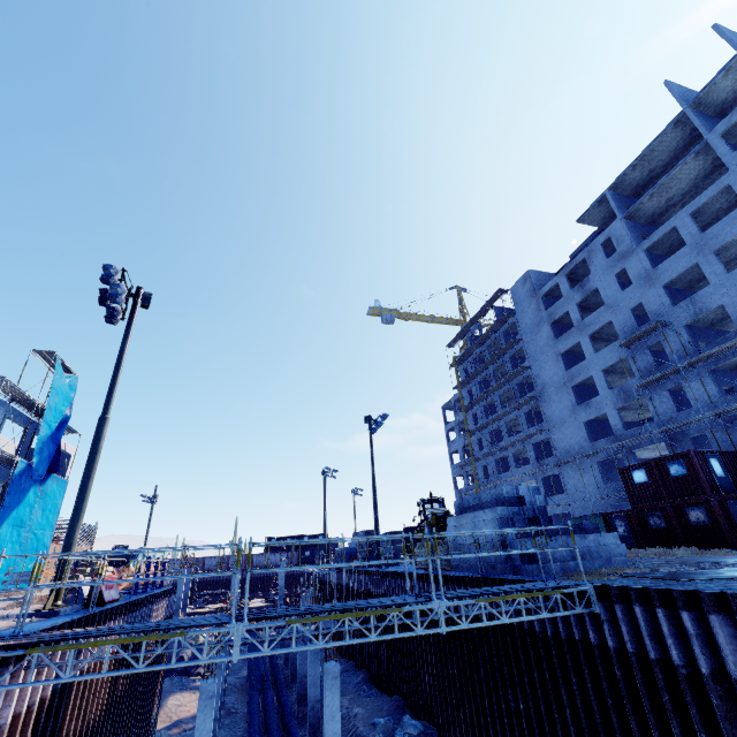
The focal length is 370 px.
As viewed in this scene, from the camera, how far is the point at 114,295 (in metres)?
14.0

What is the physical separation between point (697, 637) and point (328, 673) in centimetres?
1446

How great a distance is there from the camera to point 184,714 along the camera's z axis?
24562mm

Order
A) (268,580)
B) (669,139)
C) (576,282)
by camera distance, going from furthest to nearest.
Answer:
(268,580), (576,282), (669,139)

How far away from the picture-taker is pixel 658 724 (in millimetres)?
7281

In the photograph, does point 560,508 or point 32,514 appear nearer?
point 32,514

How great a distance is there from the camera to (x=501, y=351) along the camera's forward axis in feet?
164

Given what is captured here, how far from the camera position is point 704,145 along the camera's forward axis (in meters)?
29.2

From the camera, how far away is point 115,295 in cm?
1405

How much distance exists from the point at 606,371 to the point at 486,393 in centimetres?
1600

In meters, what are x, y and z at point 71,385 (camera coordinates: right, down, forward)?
(-24.20, 1.36, 30.08)

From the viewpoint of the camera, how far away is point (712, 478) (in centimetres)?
2066

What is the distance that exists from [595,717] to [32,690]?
12.0m

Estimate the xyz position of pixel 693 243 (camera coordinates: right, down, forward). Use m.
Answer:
(25.66, -9.85, 29.06)

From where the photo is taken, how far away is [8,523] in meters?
23.7

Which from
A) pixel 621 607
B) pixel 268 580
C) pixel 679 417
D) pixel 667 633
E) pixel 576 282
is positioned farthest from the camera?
pixel 268 580

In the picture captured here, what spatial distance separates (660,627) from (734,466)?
68.6 feet

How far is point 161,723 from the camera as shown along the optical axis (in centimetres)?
2366

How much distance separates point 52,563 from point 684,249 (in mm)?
60220

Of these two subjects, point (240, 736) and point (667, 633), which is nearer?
point (667, 633)

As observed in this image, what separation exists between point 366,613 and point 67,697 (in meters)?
7.69

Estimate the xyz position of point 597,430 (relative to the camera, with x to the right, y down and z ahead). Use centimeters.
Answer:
(2380, 642, 3838)

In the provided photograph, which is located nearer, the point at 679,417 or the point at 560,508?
the point at 679,417
